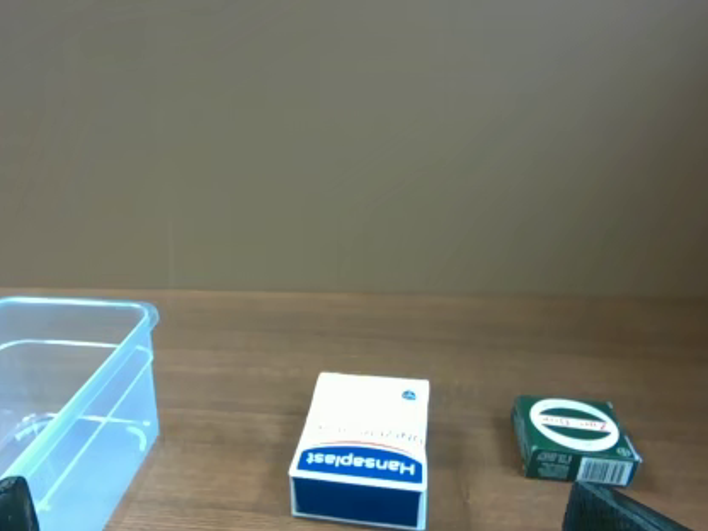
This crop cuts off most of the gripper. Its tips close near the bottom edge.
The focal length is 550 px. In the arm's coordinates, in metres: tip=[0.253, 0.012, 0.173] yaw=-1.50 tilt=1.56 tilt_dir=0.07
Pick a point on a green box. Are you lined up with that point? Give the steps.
Green box: pixel (576, 443)
Going straight down, the gripper lands: below the picture
Offset right in the picture ~ 0.164 m
Offset up in the picture ~ 0.211 m
Picture right, in the arm's axes = (cos(yaw), sin(yaw)) = (cos(-1.50), sin(-1.50)) = (0.071, -0.997)
Picture up, in the arm's axes = (-sin(yaw), cos(yaw)) = (0.997, 0.071)
Move = offset right * picture right + offset up * picture up = 0.164 * (0.071, -0.997) + 0.211 * (0.997, 0.071) = (0.222, -0.149) m
New position = tip + move = (0.253, 0.012) + (0.222, -0.149) = (0.475, -0.137) m
Length of the move = sqrt(0.222**2 + (-0.149)**2) = 0.267 m
Lined up (within 0.02 m)? 0.267 >= 0.02, so no
